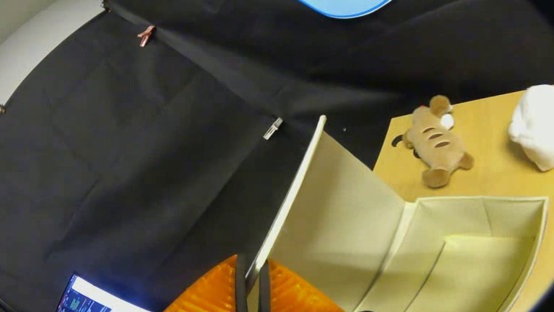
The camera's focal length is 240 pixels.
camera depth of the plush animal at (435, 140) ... 44.0 centimetres
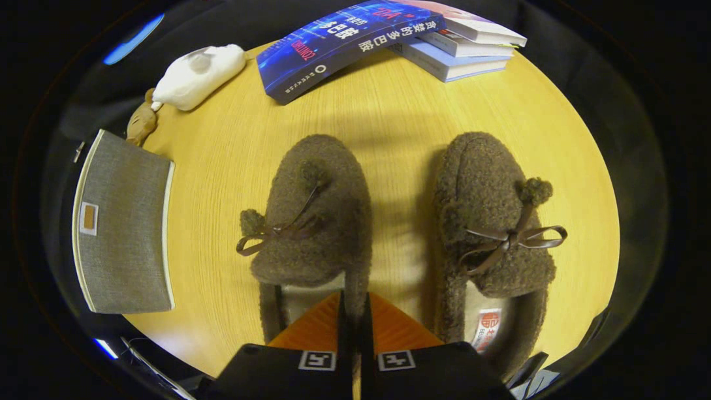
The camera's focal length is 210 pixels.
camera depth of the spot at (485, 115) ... 20.0 centimetres
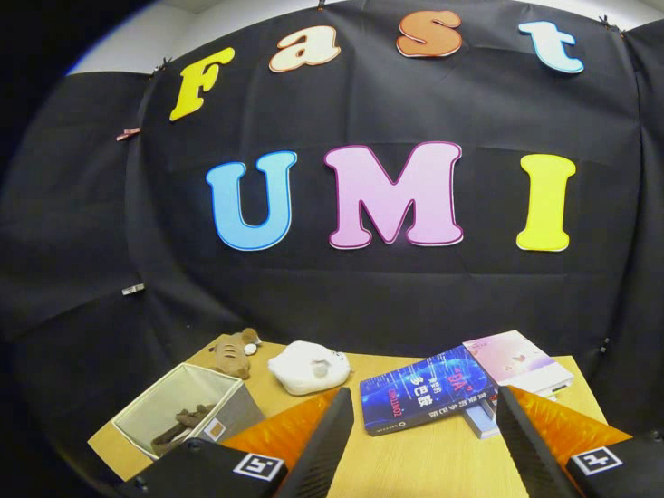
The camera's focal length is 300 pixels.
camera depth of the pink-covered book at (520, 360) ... 50.4 centimetres
